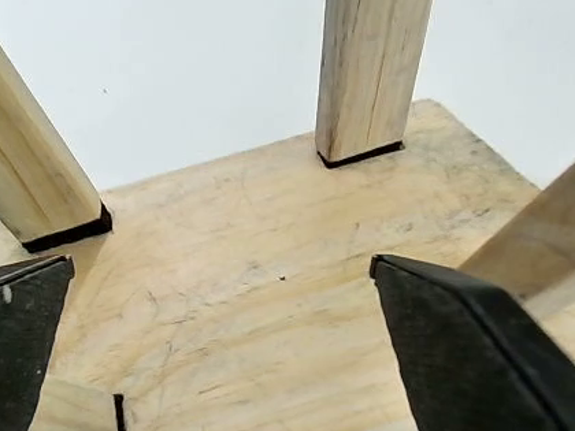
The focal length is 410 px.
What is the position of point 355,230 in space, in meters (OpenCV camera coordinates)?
(0.028, 0.007, 0.184)

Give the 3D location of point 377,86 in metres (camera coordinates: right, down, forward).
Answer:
(0.039, -0.057, 0.197)

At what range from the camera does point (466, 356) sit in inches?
2.73

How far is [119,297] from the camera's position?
165 millimetres

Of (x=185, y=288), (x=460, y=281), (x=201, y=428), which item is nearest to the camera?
(x=460, y=281)

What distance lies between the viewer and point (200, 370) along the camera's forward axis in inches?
5.61

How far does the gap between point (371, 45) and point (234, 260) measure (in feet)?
0.346

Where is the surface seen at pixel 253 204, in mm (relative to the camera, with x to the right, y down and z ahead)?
(-16, -5, 199)

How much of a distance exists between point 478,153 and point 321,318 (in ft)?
0.380

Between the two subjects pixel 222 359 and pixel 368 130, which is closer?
pixel 222 359

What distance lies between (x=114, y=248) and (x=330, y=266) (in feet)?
0.321

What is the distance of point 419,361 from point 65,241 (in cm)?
16.7

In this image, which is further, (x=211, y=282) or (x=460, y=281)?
(x=211, y=282)

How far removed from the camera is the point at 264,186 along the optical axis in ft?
0.678

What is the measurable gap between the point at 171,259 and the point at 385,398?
0.330ft

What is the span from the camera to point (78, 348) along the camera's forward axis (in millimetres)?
149

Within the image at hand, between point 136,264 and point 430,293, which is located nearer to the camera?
point 430,293

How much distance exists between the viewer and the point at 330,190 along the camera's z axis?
20.2 cm

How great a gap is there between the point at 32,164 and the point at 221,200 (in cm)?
8.4

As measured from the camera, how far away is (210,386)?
5.45 inches

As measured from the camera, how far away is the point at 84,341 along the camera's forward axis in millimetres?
151

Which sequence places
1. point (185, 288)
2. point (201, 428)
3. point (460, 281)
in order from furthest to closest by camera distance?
point (185, 288)
point (201, 428)
point (460, 281)

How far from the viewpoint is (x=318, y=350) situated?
5.75 inches
